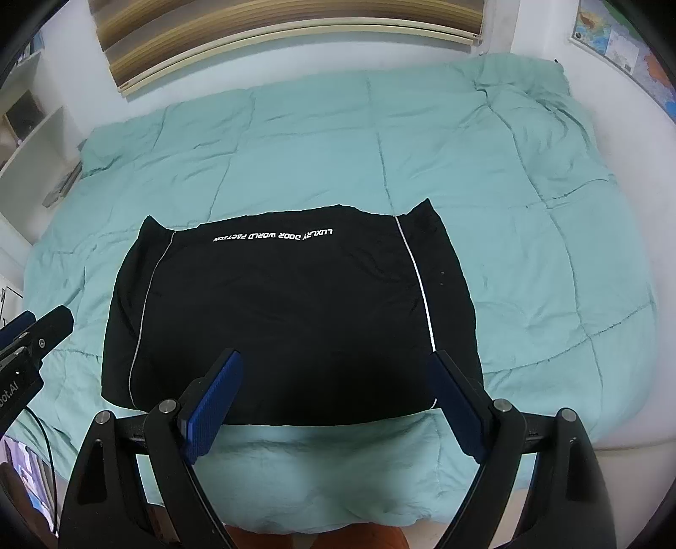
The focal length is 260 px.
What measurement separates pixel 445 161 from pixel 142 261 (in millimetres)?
543

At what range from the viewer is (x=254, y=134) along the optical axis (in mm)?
515

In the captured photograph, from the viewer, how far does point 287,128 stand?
0.506m

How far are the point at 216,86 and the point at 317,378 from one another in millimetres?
897

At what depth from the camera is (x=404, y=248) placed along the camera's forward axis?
31.3cm

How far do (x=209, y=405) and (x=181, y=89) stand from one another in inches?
38.02

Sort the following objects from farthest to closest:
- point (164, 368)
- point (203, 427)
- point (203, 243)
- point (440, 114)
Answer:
1. point (440, 114)
2. point (203, 243)
3. point (164, 368)
4. point (203, 427)

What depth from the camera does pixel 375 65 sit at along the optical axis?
0.594 meters

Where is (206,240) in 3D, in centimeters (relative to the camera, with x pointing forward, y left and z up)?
(33.0, 18.4, 6.0)

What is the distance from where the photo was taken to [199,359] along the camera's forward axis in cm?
25.2

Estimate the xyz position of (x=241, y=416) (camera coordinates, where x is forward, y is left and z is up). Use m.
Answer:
(0.223, 0.096, -0.132)

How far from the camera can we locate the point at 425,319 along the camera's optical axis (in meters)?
0.272

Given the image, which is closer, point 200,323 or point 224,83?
point 200,323

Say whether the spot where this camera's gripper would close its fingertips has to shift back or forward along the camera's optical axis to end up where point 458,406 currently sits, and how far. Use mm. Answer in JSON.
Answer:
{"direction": "back", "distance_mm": 50}

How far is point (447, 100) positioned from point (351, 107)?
0.804ft

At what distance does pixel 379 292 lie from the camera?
292mm

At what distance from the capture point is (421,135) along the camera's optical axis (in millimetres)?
457

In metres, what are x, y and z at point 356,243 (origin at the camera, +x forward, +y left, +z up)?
(0.318, -0.023, 0.050)

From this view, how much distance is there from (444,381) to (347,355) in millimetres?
172

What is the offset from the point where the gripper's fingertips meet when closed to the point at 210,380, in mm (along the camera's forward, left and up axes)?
(-46, 48, 1)

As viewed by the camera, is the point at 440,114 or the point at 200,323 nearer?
the point at 200,323

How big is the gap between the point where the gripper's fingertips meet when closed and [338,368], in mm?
131

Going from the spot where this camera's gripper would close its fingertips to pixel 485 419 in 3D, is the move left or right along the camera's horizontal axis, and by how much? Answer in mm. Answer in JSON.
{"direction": "right", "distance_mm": 46}

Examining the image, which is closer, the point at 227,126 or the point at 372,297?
the point at 372,297

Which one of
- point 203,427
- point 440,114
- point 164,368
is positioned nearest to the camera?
point 203,427

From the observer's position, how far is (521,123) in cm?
40.1

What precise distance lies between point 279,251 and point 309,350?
0.432ft
